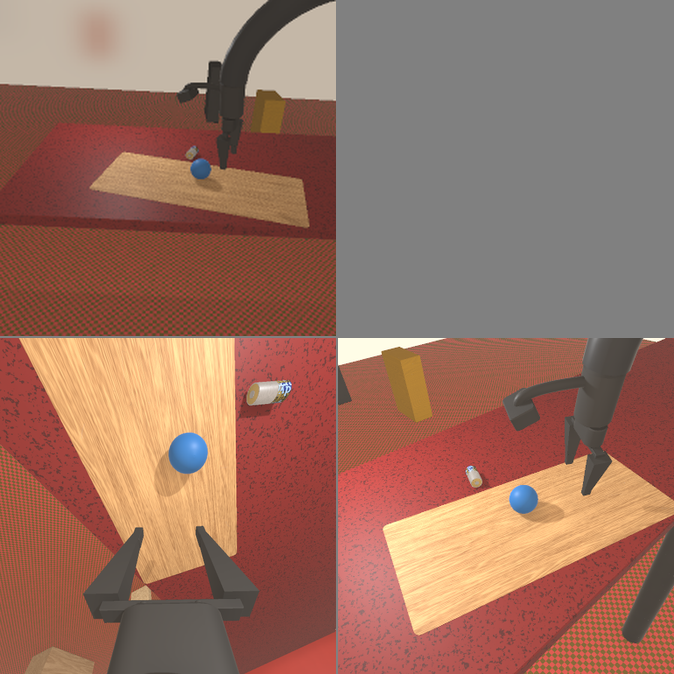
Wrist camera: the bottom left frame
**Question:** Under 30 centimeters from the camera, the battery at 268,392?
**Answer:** yes

